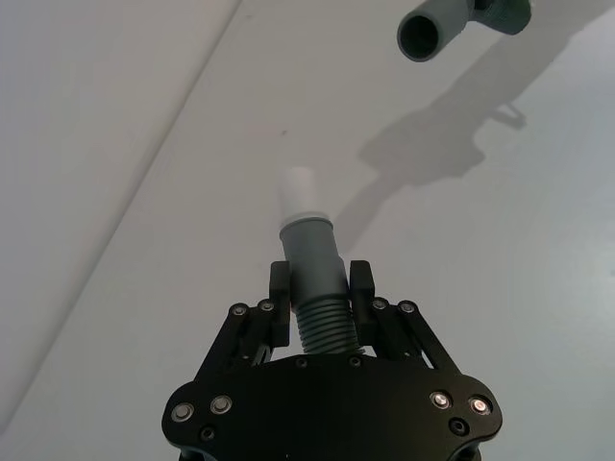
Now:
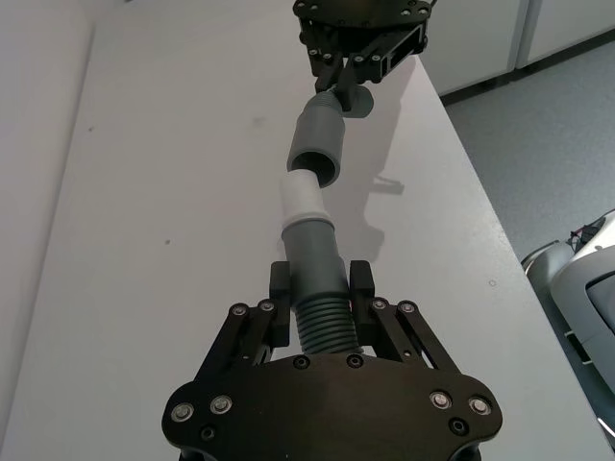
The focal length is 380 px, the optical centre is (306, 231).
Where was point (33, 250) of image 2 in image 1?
[173, 109]
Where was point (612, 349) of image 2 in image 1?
out of view
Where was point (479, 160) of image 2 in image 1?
out of view
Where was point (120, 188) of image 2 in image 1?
[259, 76]
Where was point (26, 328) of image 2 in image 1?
[150, 172]
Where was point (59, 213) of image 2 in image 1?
[202, 86]
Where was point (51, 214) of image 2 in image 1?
[195, 86]
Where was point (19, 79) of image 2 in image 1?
out of view
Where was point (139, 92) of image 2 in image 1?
out of view
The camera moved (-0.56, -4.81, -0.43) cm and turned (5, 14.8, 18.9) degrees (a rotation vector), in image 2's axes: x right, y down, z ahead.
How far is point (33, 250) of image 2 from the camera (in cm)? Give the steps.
In image 1: (173, 109)
Lens distortion: small
With the camera's turn undone = (173, 109) rotated by (-5, -14.8, -18.9) degrees = (21, 202)
Parallax in y = 202 - 250 = -48 px
Pixels from centre = 202 - 231 = -29 px
Depth = (focal length * move down - pixels from centre * move ahead) / parallax = (380 * (-4.81) - (-29) * (-0.43)) / (-48) = (-1827.8 - 12.47) / (-48) = -1840.27 / (-48) = 38.3 cm
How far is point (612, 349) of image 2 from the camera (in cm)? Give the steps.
In image 1: out of view, so can't triangulate
Depth: about 60.1 cm
